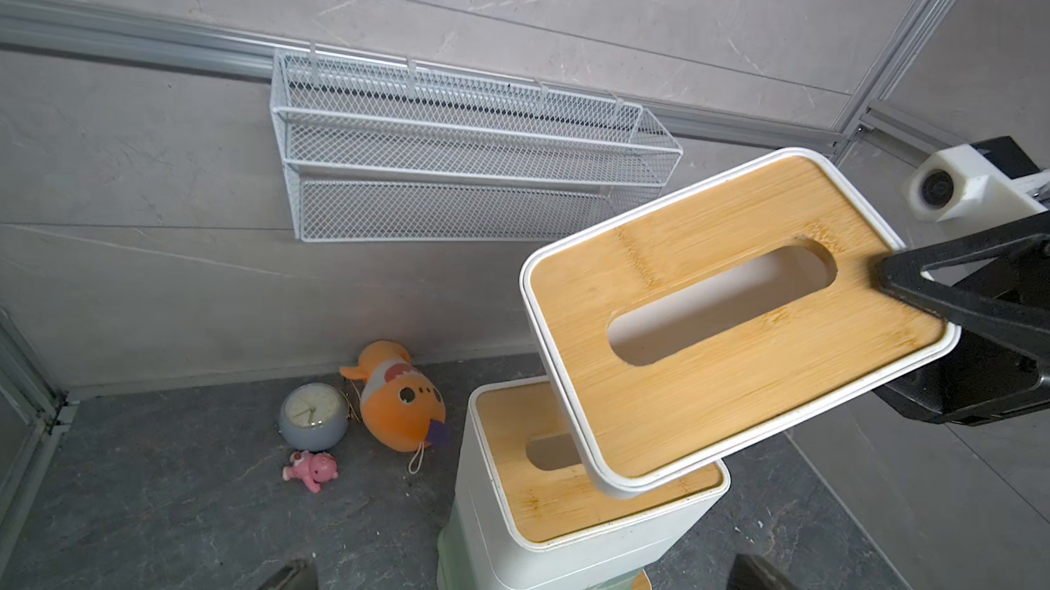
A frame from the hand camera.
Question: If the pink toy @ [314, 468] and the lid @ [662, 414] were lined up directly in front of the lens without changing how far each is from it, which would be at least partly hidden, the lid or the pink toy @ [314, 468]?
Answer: the pink toy

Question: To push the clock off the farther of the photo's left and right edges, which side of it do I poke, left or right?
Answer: left

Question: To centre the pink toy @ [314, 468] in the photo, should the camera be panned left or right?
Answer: left

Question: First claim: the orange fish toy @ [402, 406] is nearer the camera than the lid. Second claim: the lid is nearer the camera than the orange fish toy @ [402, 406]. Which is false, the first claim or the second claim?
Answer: the first claim

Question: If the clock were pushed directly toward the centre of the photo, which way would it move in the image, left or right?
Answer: right

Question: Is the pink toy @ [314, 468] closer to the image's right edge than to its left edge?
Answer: no

